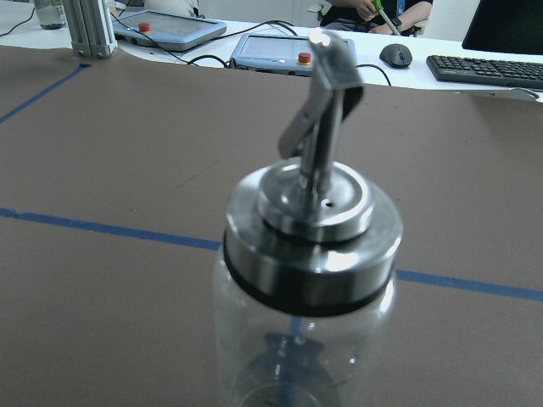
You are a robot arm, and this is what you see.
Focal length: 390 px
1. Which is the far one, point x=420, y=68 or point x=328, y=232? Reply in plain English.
Comparing point x=420, y=68 with point x=328, y=232, the object at greater depth is point x=420, y=68.
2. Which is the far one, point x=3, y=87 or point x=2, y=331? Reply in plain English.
Comparing point x=3, y=87 with point x=2, y=331, the object at greater depth is point x=3, y=87.
